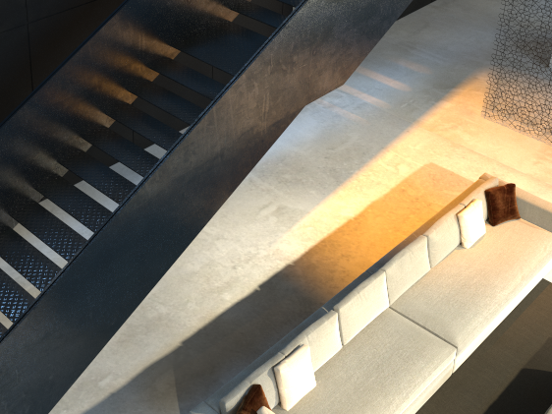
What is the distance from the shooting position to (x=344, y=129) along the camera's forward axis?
11676 mm

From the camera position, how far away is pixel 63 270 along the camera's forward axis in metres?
6.87

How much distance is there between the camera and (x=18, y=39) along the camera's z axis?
8.64 metres

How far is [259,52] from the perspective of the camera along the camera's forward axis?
756cm

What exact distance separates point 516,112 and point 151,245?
6.41 m

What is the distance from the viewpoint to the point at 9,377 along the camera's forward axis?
6889 millimetres

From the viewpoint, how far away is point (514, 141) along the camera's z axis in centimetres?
1169

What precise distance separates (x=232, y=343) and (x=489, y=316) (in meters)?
2.41

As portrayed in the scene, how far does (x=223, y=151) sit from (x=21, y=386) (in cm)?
253

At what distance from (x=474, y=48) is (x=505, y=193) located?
4.97 metres

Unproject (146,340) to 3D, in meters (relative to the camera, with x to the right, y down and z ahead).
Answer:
(-1.22, 1.23, 8.45)

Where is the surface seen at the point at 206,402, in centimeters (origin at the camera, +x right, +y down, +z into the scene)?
(-55, 150, 716)

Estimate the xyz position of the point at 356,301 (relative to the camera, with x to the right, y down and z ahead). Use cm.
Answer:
(70, 81, 805)

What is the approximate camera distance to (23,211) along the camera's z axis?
8.55 metres

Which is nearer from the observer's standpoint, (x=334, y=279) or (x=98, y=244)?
(x=98, y=244)

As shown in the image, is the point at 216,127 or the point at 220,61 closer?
the point at 216,127

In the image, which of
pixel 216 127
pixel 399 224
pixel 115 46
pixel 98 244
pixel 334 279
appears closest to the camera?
pixel 98 244

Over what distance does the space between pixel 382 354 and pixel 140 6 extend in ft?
13.2

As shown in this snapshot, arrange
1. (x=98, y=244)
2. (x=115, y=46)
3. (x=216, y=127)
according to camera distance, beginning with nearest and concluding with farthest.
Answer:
1. (x=98, y=244)
2. (x=216, y=127)
3. (x=115, y=46)

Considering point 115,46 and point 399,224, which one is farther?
point 399,224

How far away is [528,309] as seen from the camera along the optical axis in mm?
9140

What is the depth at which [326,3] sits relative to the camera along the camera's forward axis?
801cm

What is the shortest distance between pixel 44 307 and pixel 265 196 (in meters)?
4.01
